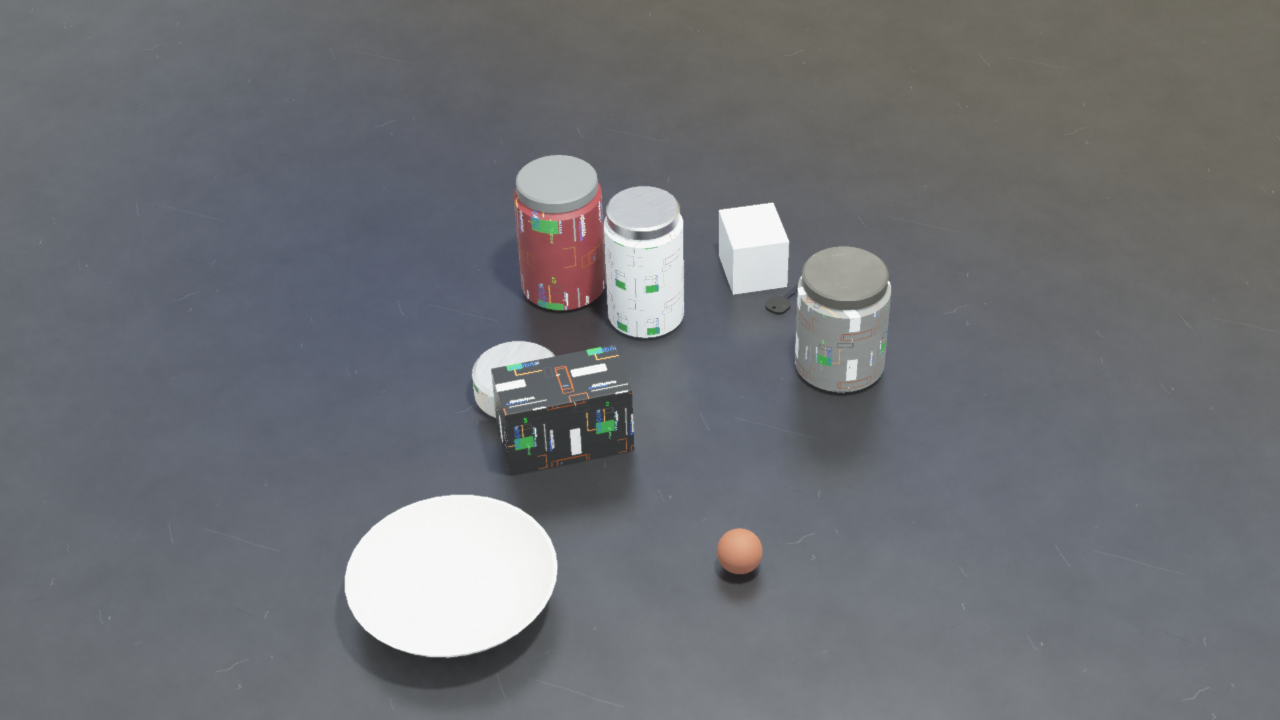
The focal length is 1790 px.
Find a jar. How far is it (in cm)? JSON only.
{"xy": [842, 319], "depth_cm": 167.6}
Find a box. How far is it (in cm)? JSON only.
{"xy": [753, 248], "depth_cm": 182.4}
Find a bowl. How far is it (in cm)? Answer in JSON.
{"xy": [451, 575], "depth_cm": 157.9}
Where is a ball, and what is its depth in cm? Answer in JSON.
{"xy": [739, 551], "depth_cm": 155.0}
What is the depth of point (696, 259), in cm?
190.5
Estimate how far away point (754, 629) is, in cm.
153.0
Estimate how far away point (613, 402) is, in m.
1.645
